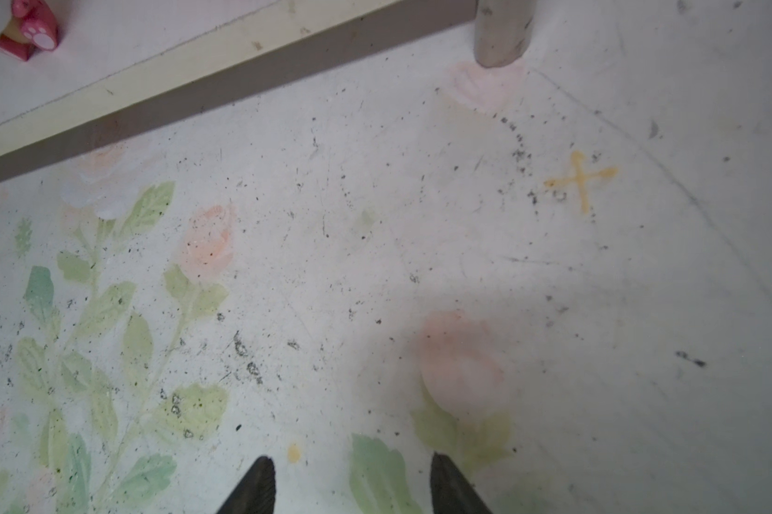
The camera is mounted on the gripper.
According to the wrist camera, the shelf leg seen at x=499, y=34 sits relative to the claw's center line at 122 millimetres up.
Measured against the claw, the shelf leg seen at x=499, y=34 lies right.
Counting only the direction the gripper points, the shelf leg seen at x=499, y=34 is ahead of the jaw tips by 113 millimetres.
